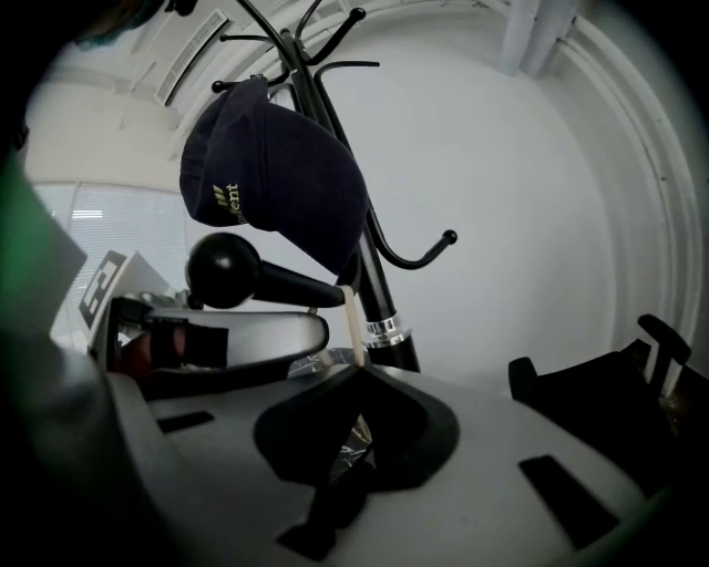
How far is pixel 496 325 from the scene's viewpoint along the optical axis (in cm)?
62.0

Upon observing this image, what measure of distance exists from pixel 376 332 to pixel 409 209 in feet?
2.25

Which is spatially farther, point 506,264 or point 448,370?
point 448,370

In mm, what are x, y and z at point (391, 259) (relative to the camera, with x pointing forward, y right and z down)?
(177, 36, -23)

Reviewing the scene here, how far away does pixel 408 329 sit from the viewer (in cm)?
16.0

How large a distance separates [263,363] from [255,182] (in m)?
0.12

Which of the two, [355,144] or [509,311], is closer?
[509,311]

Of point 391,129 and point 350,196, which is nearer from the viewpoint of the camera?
point 350,196

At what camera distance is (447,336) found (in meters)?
0.70

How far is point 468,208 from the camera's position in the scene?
0.61 m

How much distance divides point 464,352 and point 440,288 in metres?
0.34

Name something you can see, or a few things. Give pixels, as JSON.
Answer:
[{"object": "thin beige strap", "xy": [350, 321]}]

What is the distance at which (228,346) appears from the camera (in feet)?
0.22

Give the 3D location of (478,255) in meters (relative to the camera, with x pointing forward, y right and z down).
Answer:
(0.623, 0.514, -0.111)

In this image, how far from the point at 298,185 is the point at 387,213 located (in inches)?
27.72

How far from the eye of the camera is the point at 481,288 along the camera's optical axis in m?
0.63

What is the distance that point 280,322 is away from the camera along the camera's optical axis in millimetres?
84

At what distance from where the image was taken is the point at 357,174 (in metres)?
0.10
